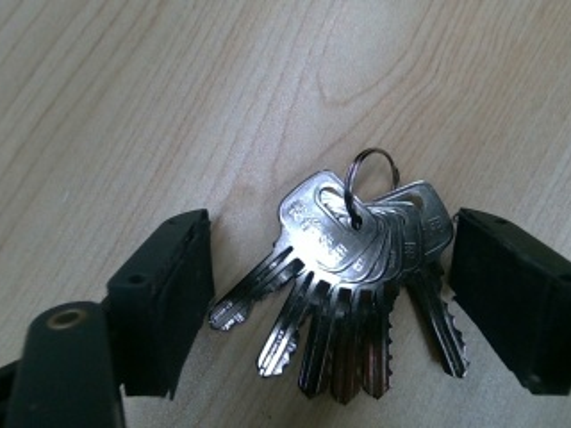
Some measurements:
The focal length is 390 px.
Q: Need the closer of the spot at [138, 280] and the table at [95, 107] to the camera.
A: spot at [138, 280]
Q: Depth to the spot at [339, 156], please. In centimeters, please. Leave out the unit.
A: 10.9
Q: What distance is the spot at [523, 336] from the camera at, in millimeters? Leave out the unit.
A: 71
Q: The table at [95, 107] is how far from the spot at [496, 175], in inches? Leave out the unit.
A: 4.6
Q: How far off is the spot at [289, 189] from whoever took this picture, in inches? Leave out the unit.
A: 4.3
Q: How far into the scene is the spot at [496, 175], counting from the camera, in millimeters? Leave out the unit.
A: 108
